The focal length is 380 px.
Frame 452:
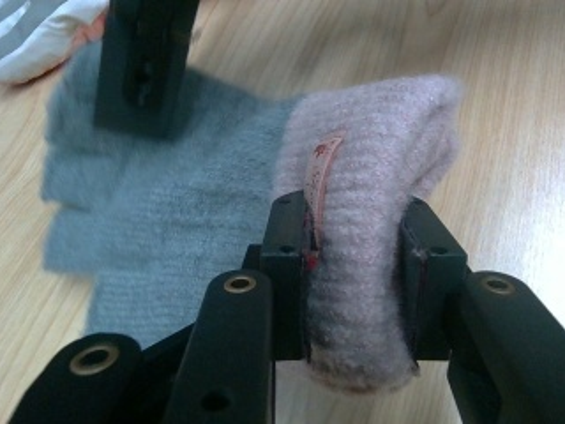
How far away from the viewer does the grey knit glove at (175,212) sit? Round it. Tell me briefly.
Its depth is about 14 cm.
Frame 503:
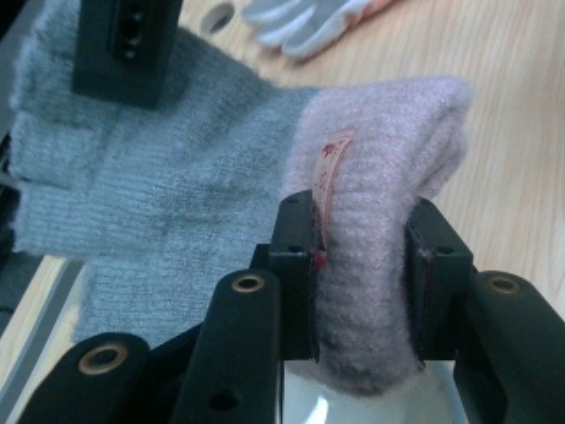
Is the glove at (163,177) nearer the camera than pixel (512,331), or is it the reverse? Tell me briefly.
Looks like pixel (512,331).
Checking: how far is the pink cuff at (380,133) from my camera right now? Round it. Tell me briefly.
Looks like 9 cm.
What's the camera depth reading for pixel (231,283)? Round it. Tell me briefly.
Estimated at 7 cm.
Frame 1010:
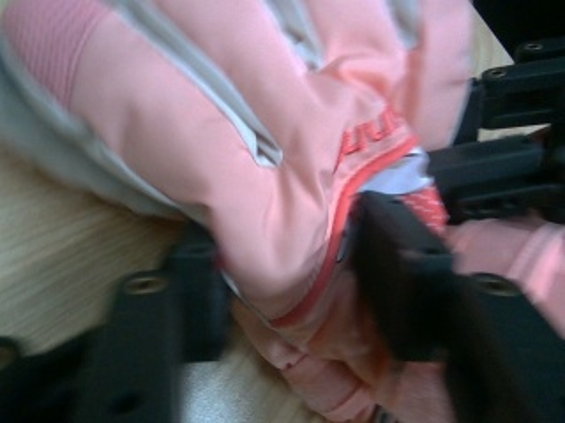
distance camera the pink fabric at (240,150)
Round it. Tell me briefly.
8 cm, roughly.
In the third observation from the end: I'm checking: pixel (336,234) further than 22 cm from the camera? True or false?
false
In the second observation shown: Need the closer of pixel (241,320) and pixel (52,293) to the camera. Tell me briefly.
I'd say pixel (241,320).
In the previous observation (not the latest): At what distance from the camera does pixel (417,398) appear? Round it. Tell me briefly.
It's about 22 cm away.
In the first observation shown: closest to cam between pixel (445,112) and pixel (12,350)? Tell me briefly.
It looks like pixel (445,112) is nearer.
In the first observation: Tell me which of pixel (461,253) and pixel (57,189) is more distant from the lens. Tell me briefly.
That's pixel (57,189).
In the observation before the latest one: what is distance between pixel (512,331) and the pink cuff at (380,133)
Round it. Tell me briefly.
Around 5 cm, point to point.
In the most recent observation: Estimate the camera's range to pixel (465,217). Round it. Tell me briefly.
Pixel (465,217) sits about 10 cm away.
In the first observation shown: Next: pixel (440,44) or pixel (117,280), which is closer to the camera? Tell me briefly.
The closer one is pixel (117,280).
